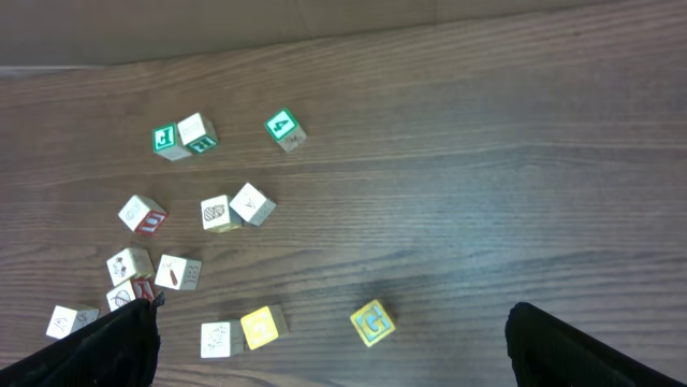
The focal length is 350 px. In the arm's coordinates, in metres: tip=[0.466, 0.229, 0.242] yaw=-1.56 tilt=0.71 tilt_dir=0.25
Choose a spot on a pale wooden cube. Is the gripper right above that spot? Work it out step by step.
Pale wooden cube: at (253, 208)
Going straight down, the gripper lands at: (392, 294)
Error right in the picture: about -0.134 m
Error up in the picture: about 0.082 m
Picture right, in the arm's axes = (cos(yaw), sin(yaw)) = (cos(-1.56), sin(-1.56)) = (0.011, -1.000)
Picture up, in the arm's axes = (-sin(yaw), cos(yaw)) = (1.000, 0.011)
Move = error right * picture right + error up * picture up = -0.134 * (0.011, -1.000) + 0.082 * (1.000, 0.011) = (0.081, 0.135) m
Target = tip + move = (0.466, 0.229) + (0.081, 0.135) = (0.547, 0.364) m
Length of the move = sqrt(0.081^2 + 0.135^2) = 0.157 m
Lined up (within 0.02 m)? 0.157 >= 0.02, so no
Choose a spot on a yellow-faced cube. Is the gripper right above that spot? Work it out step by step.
Yellow-faced cube: at (373, 323)
Going straight down, the gripper lands at: (392, 294)
Error right in the picture: about -0.015 m
Error up in the picture: about -0.023 m
Picture right, in the arm's axes = (cos(yaw), sin(yaw)) = (cos(-1.56), sin(-1.56)) = (0.011, -1.000)
Picture up, in the arm's axes = (-sin(yaw), cos(yaw)) = (1.000, 0.011)
Move = error right * picture right + error up * picture up = -0.015 * (0.011, -1.000) + (-0.023) * (1.000, 0.011) = (-0.023, 0.015) m
Target = tip + move = (0.466, 0.229) + (-0.023, 0.015) = (0.443, 0.244) m
Length of the move = sqrt((-0.023)^2 + 0.015^2) = 0.027 m
Lined up (within 0.02 m)? 0.027 >= 0.02, so no
